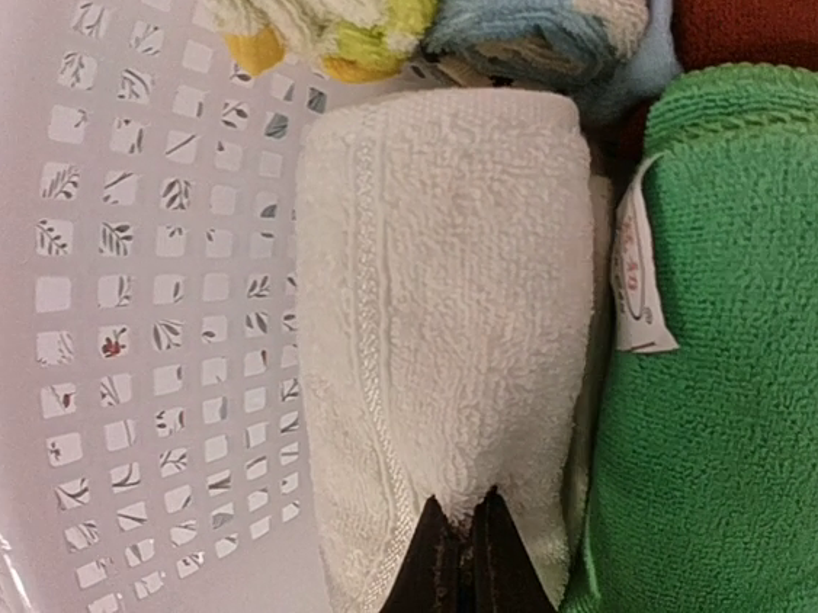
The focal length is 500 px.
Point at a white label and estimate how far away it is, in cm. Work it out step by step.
Location: (640, 272)
Opposite edges: (630, 183), (648, 354)
Apparent size = sqrt((648 - 630)^2 + (354 - 183)^2) = 172 px
Actual size: about 3.0 cm
Distance = focal length * actual size / apparent size = 500 * 3.0 / 172 = 8.7 cm
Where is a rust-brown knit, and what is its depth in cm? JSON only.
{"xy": [778, 3], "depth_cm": 7.2}
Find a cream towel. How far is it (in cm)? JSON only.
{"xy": [443, 279], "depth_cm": 8.3}
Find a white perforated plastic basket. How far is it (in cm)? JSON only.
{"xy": [122, 279], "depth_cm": 8.4}
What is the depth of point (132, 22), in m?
0.07
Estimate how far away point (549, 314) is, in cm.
8.6
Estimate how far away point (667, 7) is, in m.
0.08
